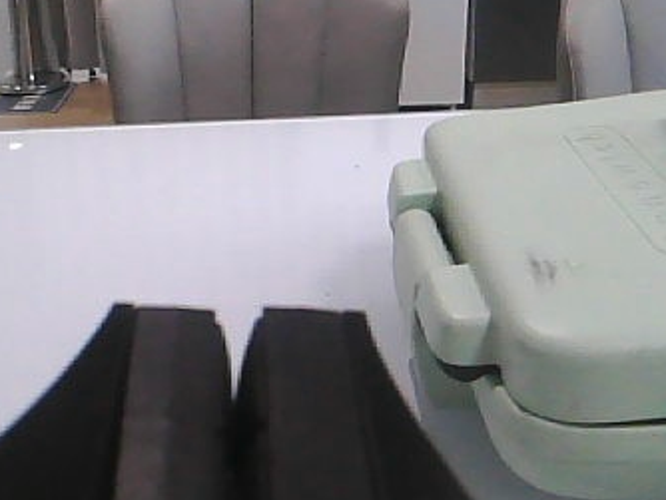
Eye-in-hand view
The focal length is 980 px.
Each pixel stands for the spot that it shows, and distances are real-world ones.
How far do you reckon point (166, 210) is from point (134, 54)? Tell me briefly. About 83.4 cm, straight-line.
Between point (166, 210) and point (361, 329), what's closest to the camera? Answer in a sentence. I'd say point (361, 329).
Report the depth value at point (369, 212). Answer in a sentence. I'd estimate 71.0 cm.
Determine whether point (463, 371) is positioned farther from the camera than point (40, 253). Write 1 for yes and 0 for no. 0
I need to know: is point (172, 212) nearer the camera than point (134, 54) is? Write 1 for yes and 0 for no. 1
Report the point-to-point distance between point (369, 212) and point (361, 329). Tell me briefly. Roughly 60.0 cm in a straight line.
